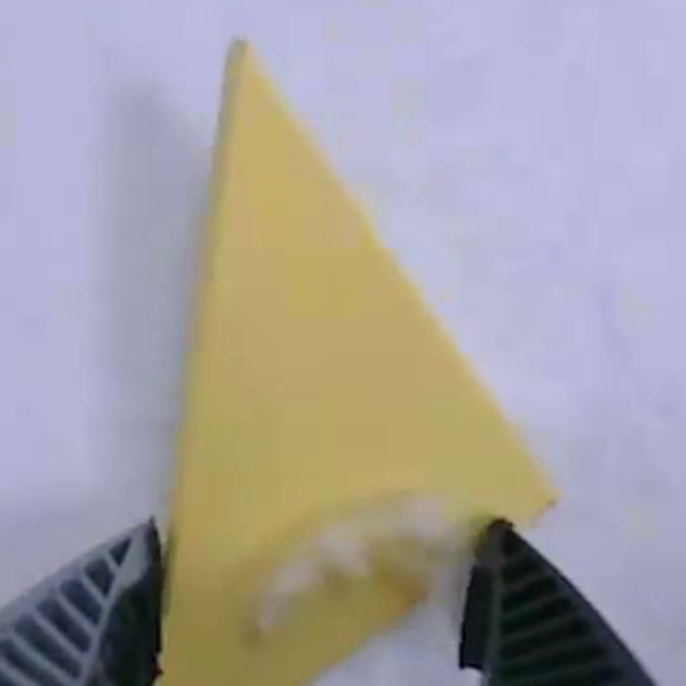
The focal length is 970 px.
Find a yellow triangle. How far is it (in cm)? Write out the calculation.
Location: (333, 397)
Opposite edges: (182, 417), (535, 463)
Apparent size = √((535 - 182)² + (463 - 417)²) = 356 px
True size ≈ 4.9 cm
Distance from the camera = focal length · true size / apparent size = 970 · 4.9 / 356 = 13.4 cm
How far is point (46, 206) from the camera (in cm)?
13.1
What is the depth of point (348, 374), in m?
0.127
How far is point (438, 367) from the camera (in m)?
0.130
